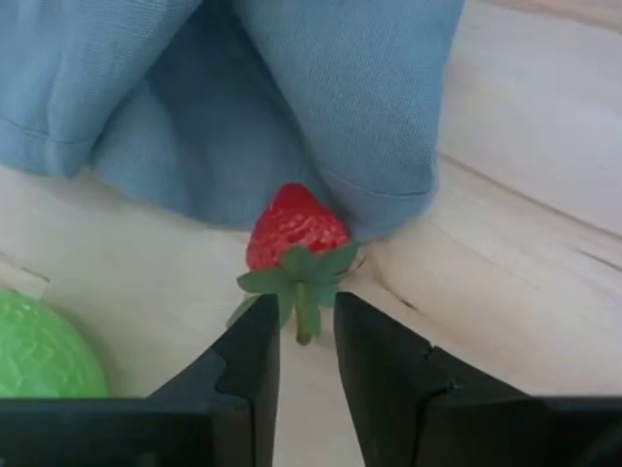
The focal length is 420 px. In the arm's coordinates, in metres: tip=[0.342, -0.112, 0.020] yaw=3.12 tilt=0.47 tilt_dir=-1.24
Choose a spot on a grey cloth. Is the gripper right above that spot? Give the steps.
Grey cloth: at (218, 99)
Where the gripper would land: (311, 304)
Offset right in the image ≈ -0.035 m
Offset up in the image ≈ 0.070 m
Image right, in the arm's axes = (cos(yaw), sin(yaw)) = (cos(3.12), sin(3.12)) = (-1.000, 0.022)
Image up, in the arm's axes = (-sin(yaw), cos(yaw)) = (-0.022, -1.000)
Move = offset right × image right + offset up × image up = -0.035 × (-1.000, 0.022) + 0.070 × (-0.022, -1.000) = (0.033, -0.071) m
New position = tip + move = (0.342, -0.112) + (0.033, -0.071) = (0.375, -0.183) m
Length of the move = √(0.033² + (-0.071)²) = 0.078 m
Lined up (within 0.02 m)? 0.078 ≥ 0.02, so no
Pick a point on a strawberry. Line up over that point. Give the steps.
Strawberry: at (301, 251)
Where the gripper would land: (311, 304)
Offset right in the image ≈ -0.003 m
Offset up in the image ≈ 0.015 m
Image right, in the arm's axes = (cos(yaw), sin(yaw)) = (cos(3.12), sin(3.12)) = (-1.000, 0.022)
Image up, in the arm's axes = (-sin(yaw), cos(yaw)) = (-0.022, -1.000)
Move = offset right × image right + offset up × image up = -0.003 × (-1.000, 0.022) + 0.015 × (-0.022, -1.000) = (0.003, -0.015) m
New position = tip + move = (0.342, -0.112) + (0.003, -0.015) = (0.345, -0.127) m
Length of the move = √(0.003² + (-0.015)²) = 0.015 m
Lined up before moving (within 0.02 m)? 0.015 < 0.02, so yes
